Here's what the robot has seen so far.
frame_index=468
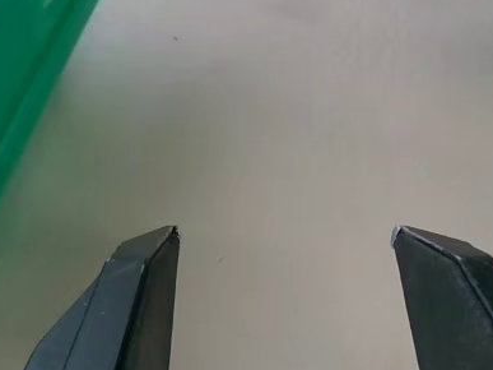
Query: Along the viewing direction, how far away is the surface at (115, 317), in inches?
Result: 2.6
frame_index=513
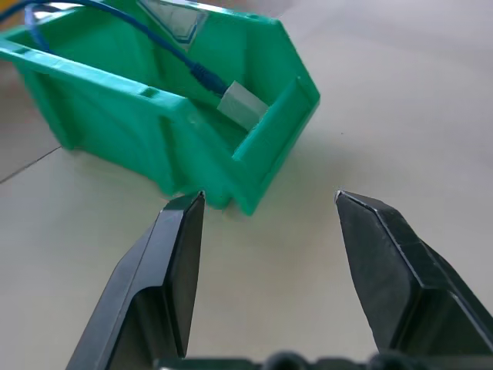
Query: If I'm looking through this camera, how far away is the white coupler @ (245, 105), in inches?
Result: 8.5
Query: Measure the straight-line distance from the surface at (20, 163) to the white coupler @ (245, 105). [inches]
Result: 6.9
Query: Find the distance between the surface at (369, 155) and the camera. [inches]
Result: 9.1
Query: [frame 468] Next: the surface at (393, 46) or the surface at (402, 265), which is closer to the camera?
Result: surface at (402, 265)
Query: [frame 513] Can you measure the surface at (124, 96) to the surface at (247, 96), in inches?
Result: 3.6
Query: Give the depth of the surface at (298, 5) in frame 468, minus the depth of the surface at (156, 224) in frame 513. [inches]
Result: 5.8
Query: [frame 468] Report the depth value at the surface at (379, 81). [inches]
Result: 7.9
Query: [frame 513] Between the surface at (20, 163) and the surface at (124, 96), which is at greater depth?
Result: surface at (20, 163)
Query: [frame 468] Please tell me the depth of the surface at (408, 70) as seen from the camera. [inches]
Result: 8.1
